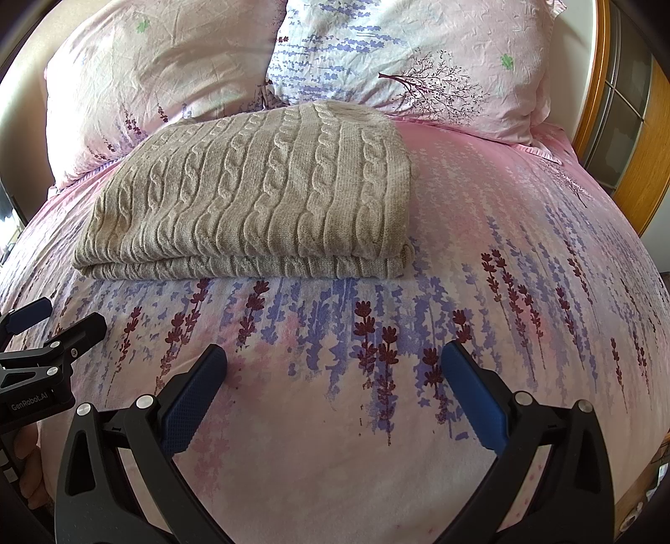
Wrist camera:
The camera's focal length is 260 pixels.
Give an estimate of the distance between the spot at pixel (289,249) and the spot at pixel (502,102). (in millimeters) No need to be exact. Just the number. 330
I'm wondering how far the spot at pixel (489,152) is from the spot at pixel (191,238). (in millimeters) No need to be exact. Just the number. 327
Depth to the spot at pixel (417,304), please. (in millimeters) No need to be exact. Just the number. 126
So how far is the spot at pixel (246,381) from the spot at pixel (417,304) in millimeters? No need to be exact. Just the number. 90
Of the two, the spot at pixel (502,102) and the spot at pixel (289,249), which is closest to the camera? spot at pixel (289,249)
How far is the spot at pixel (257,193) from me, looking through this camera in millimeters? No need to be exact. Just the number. 129
